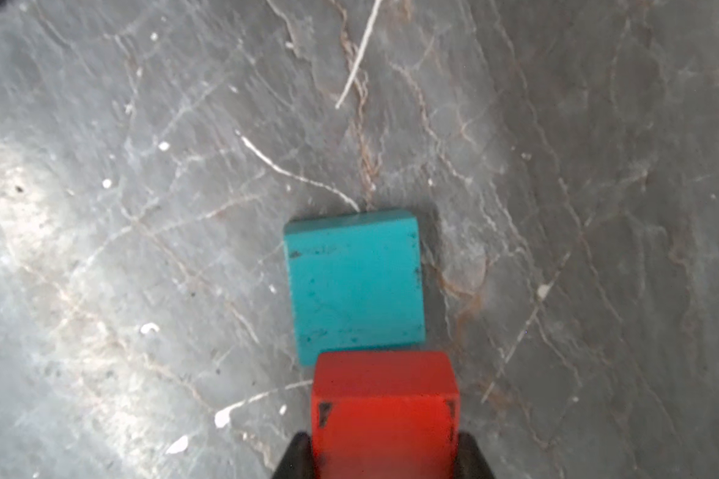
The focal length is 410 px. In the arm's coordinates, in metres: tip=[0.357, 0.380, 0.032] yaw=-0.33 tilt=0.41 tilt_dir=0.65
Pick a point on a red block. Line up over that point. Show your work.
Red block: at (384, 415)
Going straight down, the gripper lands at: (392, 451)
Offset right in the picture ≈ -0.004 m
Offset up in the picture ≈ 0.015 m
Picture right, in the arm's axes = (cos(yaw), sin(yaw)) = (cos(-0.33), sin(-0.33)) = (0.946, -0.324)
Picture up, in the arm's axes = (-sin(yaw), cos(yaw)) = (0.324, 0.946)
Move = offset right · picture right + offset up · picture up = -0.004 · (0.946, -0.324) + 0.015 · (0.324, 0.946) = (0.001, 0.015) m
Goal = tip + move = (0.357, 0.380) + (0.001, 0.015) = (0.358, 0.395) m
Length of the move = √(0.001² + 0.015²) = 0.015 m
Already lined up (within 0.02 m)? 0.015 < 0.02, so yes
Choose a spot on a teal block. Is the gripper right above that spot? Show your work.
Teal block: at (355, 286)
Going straight down, the gripper lands at: (392, 451)
Offset right in the picture ≈ -0.008 m
Offset up in the picture ≈ 0.036 m
Picture right, in the arm's axes = (cos(yaw), sin(yaw)) = (cos(-0.33), sin(-0.33)) = (0.946, -0.324)
Picture up, in the arm's axes = (-sin(yaw), cos(yaw)) = (0.324, 0.946)
Move = offset right · picture right + offset up · picture up = -0.008 · (0.946, -0.324) + 0.036 · (0.324, 0.946) = (0.004, 0.037) m
Goal = tip + move = (0.357, 0.380) + (0.004, 0.037) = (0.361, 0.417) m
Length of the move = √(0.004² + 0.037²) = 0.037 m
Lined up (within 0.02 m)? 0.037 ≥ 0.02, so no
